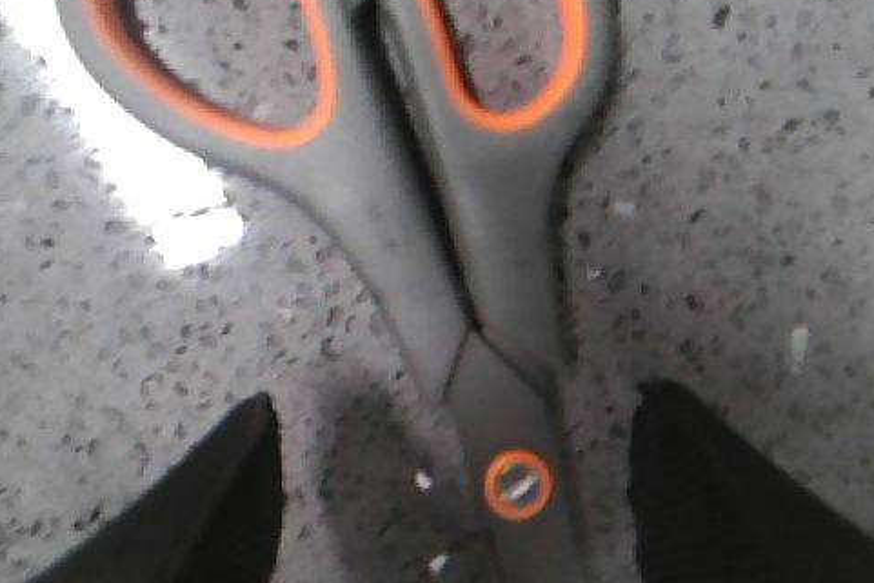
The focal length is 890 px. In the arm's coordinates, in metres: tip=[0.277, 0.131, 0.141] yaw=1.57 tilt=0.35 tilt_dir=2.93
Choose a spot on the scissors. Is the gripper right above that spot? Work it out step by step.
Scissors: at (389, 151)
Going straight down, the gripper lands at: (459, 418)
Offset right in the picture ≈ -0.009 m
Offset up in the picture ≈ 0.041 m
Picture right, in the arm's axes = (cos(yaw), sin(yaw)) = (cos(1.57), sin(1.57)) = (0.001, 1.000)
Picture up, in the arm's axes = (-sin(yaw), cos(yaw)) = (-1.000, 0.001)
Move = offset right * picture right + offset up * picture up = -0.009 * (0.001, 1.000) + 0.041 * (-1.000, 0.001) = (-0.041, -0.009) m
New position = tip + move = (0.277, 0.131) + (-0.041, -0.009) = (0.236, 0.122) m
Distance to move = sqrt((-0.041)^2 + (-0.009)^2) = 0.042 m
Lined up (within 0.02 m)? 0.042 >= 0.02, so no
